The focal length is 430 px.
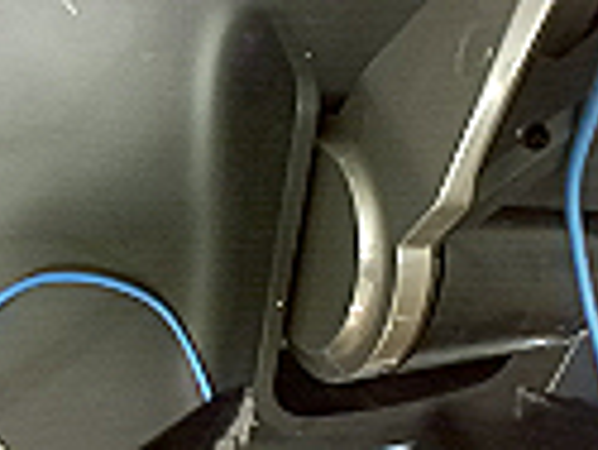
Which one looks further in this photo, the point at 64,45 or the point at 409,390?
the point at 409,390

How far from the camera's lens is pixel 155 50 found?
209 mm

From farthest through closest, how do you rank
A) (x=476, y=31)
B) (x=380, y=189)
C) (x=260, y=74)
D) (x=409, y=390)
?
(x=409, y=390)
(x=260, y=74)
(x=380, y=189)
(x=476, y=31)

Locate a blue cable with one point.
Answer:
[78,280]

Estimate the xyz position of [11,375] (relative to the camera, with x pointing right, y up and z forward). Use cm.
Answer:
(-13.9, -7.3, 20.5)

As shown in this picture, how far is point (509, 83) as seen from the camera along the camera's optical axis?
0.141 m

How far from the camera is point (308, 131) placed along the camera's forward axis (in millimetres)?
198

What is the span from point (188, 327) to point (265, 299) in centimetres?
5.3

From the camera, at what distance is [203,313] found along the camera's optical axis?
0.784 feet

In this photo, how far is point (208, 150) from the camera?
0.735ft

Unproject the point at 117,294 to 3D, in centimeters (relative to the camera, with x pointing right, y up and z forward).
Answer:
(-9.3, -3.5, 21.9)

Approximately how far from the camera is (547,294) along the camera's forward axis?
0.210 metres

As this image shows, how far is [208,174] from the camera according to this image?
226mm

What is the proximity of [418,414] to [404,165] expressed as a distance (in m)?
0.221

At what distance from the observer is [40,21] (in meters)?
0.188

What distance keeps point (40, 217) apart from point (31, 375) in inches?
3.12

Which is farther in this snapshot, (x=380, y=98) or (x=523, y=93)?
(x=380, y=98)
